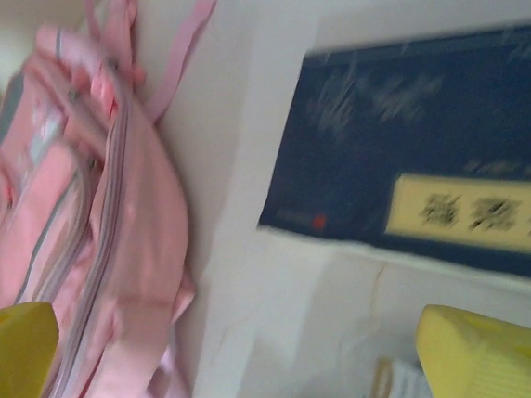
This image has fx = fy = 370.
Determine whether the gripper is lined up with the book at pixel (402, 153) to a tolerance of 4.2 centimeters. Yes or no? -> no
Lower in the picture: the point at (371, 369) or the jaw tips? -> the point at (371, 369)
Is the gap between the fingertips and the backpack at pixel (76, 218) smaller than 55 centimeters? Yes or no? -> yes
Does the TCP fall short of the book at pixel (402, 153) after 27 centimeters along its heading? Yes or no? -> no
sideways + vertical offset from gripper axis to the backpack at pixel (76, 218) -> left: 12.9 centimeters / down: 7.9 centimeters
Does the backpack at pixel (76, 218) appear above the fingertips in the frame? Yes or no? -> yes
